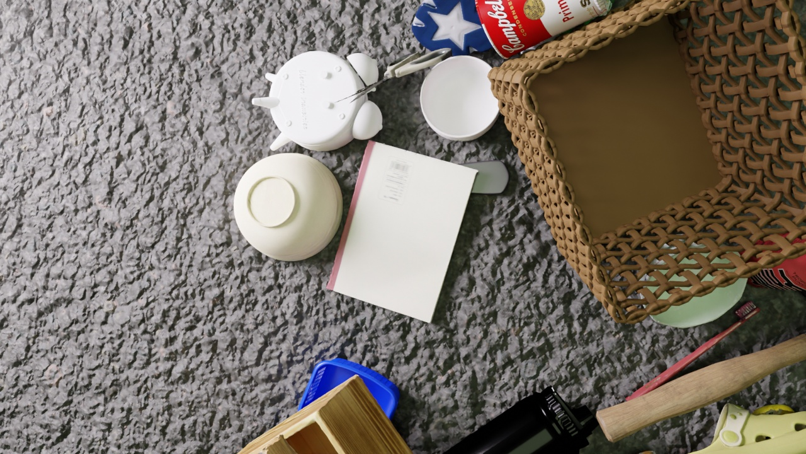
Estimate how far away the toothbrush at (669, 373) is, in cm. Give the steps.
Edge pixels: (628, 400), (754, 304)
Real size parallel to the image plane ≈ 19.1 cm
Size in the image = √((754 - 628)² + (400 - 304)²) = 158 px
Focal length ≈ 580 px
Distance from the camera = focal length · real size / size in the image = 580 · 19.1 / 158 = 70.1 cm
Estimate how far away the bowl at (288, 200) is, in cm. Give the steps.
Edge pixels: (233, 207), (342, 207)
Real size parallel to the image plane ≈ 14.5 cm
Size in the image = 342 - 233 = 109 px
Distance from the camera = focal length · real size / size in the image = 580 · 14.5 / 109 = 77.2 cm
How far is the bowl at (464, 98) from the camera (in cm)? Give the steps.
Edge pixels: (459, 55), (459, 141)
Real size parallel to the image plane ≈ 11.0 cm
Size in the image = 141 - 55 = 86 px
Distance from the camera = focal length · real size / size in the image = 580 · 11.0 / 86 = 74.2 cm
